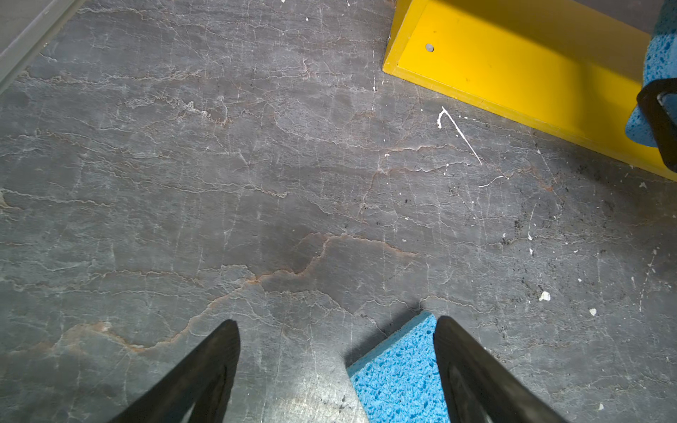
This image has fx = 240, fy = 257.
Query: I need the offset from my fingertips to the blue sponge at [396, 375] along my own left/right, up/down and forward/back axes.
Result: Right: 2 inches, down: 4 inches, forward: 1 inch
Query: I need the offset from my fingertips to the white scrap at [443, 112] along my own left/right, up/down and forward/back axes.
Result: Right: 4 inches, up: 2 inches, forward: 8 inches
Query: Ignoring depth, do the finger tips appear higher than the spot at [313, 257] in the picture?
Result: No
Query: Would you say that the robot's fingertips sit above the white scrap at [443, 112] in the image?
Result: No
